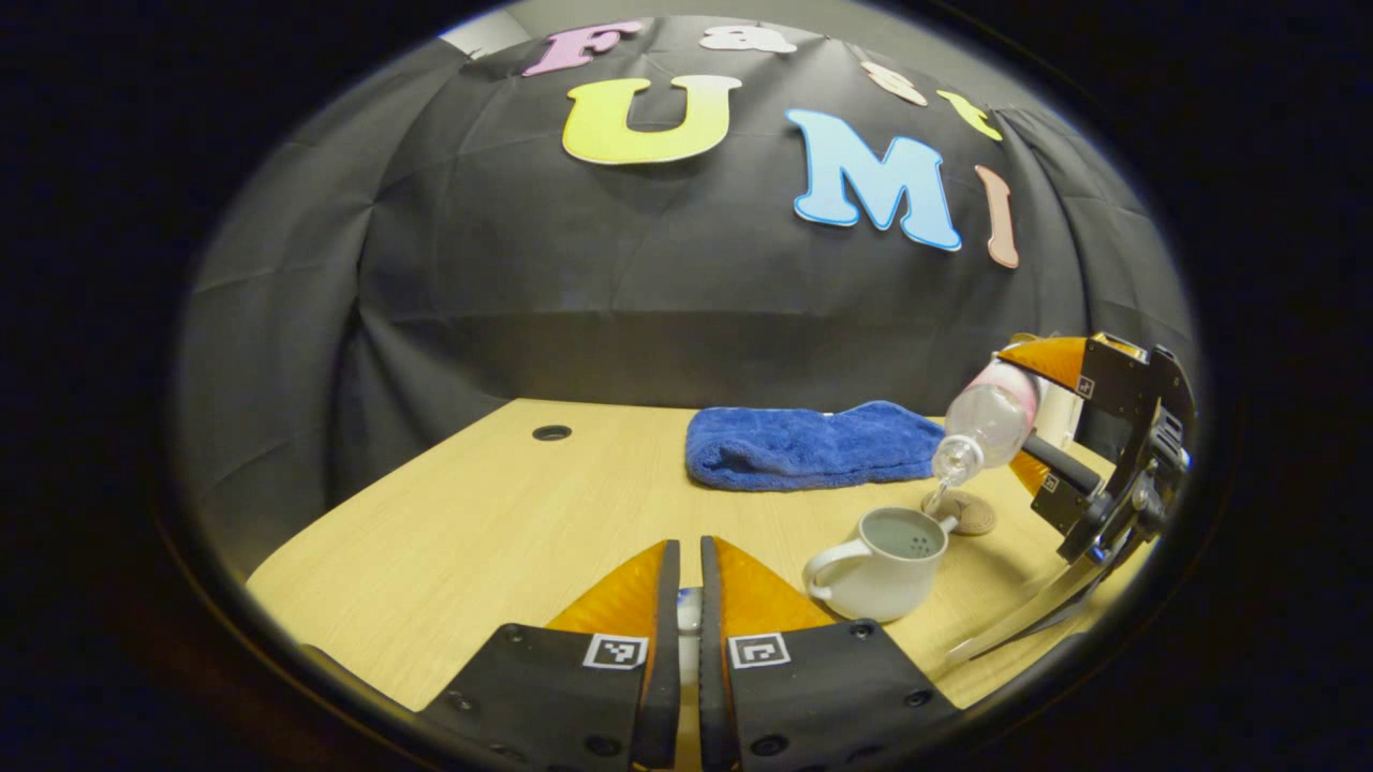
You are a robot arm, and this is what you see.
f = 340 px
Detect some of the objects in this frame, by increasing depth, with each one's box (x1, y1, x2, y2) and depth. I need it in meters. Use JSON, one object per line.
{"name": "white ceramic mug", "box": [803, 507, 957, 622], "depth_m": 0.144}
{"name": "blue towel", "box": [686, 401, 944, 491], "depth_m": 0.360}
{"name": "blue letter M", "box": [785, 109, 961, 251], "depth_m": 0.454}

